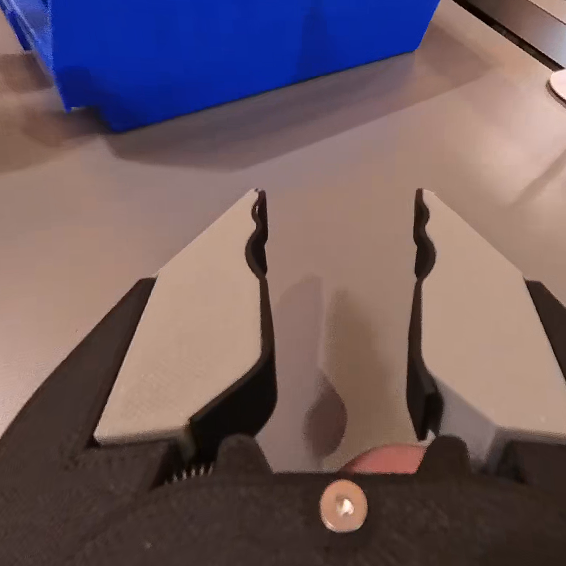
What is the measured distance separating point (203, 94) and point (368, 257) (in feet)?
0.473

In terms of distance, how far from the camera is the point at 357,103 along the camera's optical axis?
27.9 centimetres

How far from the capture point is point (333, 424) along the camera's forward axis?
17.3 cm

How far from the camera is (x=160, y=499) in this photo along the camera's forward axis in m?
0.057

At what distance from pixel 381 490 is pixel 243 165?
213 millimetres

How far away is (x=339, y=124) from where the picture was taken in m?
0.265

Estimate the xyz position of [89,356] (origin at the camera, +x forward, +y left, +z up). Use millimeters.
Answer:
(82, 34, -12)

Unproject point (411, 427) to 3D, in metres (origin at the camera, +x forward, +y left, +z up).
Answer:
(0.174, -0.056, -0.060)

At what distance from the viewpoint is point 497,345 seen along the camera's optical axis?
7.3cm

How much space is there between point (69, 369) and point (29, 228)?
0.523 feet

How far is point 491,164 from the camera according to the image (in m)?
0.259

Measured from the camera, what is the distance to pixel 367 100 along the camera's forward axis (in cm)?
28.2

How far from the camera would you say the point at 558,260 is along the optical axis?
0.221 meters

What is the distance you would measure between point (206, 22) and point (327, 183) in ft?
0.355

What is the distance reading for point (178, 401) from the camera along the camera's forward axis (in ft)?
0.237

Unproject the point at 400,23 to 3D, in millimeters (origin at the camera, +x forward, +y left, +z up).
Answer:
(281, -93, 204)
